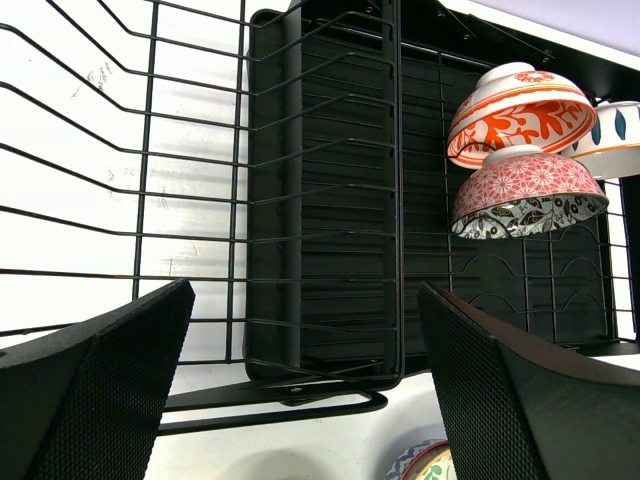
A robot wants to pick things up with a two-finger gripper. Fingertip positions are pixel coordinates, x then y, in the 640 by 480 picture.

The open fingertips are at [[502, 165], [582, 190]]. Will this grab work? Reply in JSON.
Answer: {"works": false, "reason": "slips"}

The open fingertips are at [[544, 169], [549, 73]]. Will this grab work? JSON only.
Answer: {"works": false, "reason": "finger_hits_object"}

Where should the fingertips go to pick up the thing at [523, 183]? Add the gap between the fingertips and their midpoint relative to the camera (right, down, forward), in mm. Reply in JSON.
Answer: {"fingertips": [[548, 233], [550, 132]], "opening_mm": 80, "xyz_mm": [178, -47, 299]}

